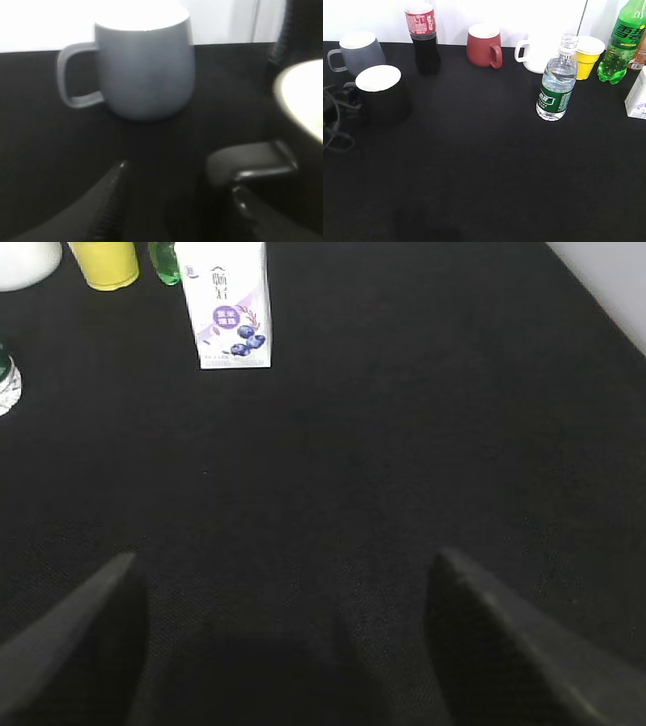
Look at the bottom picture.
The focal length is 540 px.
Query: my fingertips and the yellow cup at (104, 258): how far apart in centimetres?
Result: Distance is 41.5 centimeters.
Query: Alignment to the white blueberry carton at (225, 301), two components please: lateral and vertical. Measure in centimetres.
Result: Slide 3.6 centimeters to the left and 3.1 centimeters up.
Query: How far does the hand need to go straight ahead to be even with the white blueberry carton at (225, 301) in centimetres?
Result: 27.8 centimeters forward.
